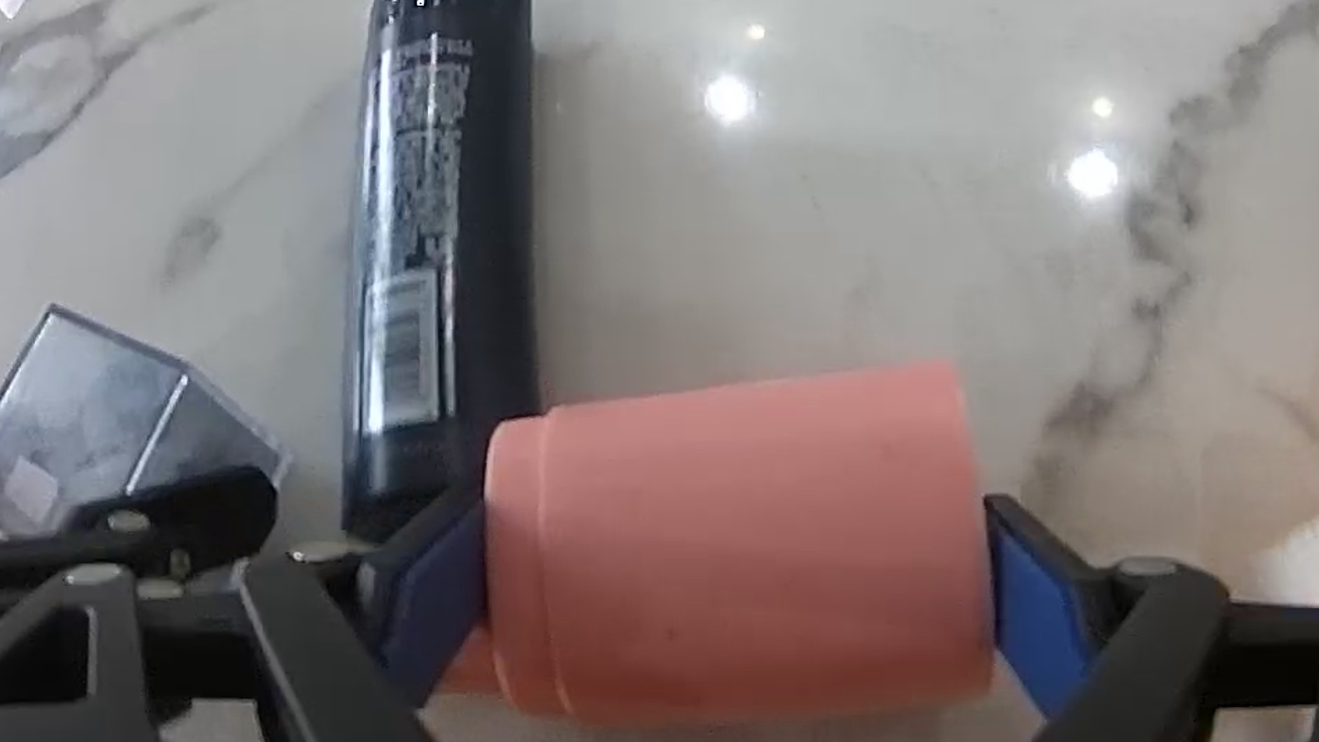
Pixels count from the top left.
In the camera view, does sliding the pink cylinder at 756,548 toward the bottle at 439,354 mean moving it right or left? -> Left
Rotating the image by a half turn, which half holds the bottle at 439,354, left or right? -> Right
